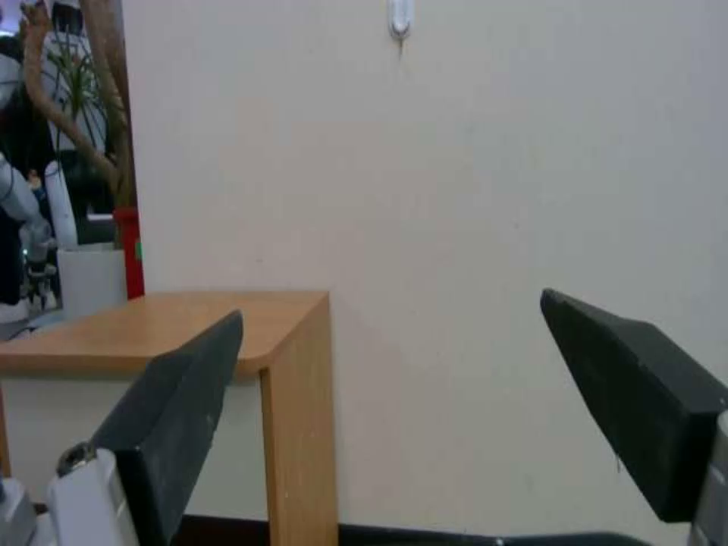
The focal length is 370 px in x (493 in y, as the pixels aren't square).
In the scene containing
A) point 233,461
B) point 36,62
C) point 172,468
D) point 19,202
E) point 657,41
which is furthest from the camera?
point 19,202

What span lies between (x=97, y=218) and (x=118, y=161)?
49.4cm

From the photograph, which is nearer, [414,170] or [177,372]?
[177,372]

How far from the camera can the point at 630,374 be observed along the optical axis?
0.09 metres

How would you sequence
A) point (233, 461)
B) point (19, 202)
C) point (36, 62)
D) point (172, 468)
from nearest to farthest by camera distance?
point (172, 468)
point (233, 461)
point (36, 62)
point (19, 202)

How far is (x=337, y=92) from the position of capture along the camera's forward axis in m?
0.72

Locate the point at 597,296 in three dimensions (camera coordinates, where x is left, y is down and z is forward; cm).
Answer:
(-44.4, 3.5, 70.3)

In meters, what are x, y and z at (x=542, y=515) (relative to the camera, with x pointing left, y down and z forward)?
(-0.377, 0.388, 0.778)

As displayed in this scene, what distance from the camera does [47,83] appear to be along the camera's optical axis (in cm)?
127.1

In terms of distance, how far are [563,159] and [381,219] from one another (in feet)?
1.13

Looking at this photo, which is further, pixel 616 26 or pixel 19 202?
pixel 19 202

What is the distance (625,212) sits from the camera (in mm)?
678

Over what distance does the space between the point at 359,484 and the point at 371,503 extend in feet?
0.14

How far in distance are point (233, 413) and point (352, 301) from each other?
352 millimetres

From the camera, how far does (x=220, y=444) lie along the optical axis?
0.46m

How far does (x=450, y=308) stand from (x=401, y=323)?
100 mm

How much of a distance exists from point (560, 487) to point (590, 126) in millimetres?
545

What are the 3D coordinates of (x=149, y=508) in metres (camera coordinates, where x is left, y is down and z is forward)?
(0.043, 0.035, 0.073)

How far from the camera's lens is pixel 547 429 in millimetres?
752

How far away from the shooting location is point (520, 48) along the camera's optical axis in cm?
66.3

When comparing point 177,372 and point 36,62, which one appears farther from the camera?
point 36,62

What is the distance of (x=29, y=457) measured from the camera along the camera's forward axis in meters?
0.50

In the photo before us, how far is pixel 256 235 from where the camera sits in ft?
2.55
